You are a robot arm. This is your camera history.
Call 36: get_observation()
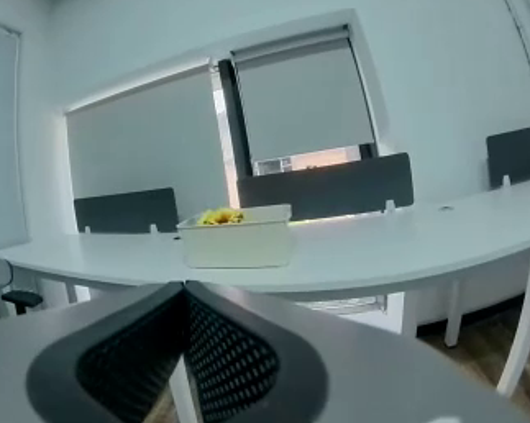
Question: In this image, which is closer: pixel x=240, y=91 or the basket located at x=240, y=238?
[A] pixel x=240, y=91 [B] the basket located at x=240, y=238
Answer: B

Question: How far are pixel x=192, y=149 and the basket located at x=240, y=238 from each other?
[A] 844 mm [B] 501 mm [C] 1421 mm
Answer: A

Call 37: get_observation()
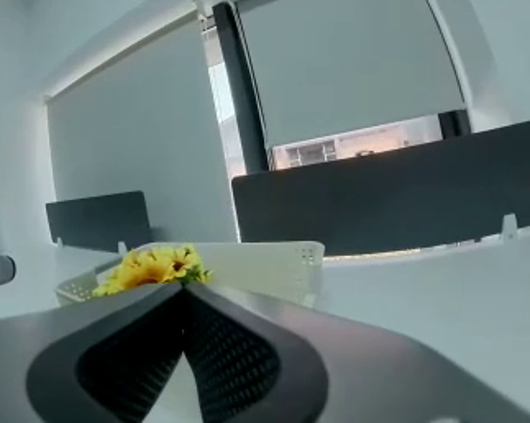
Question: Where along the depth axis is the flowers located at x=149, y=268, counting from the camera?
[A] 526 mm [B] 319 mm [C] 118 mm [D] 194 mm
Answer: B

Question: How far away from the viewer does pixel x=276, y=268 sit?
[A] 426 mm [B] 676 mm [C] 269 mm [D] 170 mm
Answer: A

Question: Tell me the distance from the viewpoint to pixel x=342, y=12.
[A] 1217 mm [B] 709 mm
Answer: B

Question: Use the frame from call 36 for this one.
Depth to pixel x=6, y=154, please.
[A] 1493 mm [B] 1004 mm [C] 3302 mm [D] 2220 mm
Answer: B

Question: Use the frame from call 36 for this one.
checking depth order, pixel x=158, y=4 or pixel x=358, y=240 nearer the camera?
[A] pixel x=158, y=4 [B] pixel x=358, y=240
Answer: B

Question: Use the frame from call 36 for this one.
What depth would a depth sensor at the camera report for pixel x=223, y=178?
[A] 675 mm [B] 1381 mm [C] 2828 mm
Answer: B

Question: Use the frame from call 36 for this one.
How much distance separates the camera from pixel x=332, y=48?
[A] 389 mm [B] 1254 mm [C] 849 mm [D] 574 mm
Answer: B

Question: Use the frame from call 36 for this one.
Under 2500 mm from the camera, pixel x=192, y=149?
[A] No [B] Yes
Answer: B

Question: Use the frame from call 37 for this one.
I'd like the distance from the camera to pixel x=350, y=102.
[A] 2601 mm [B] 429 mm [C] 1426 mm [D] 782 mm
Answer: D

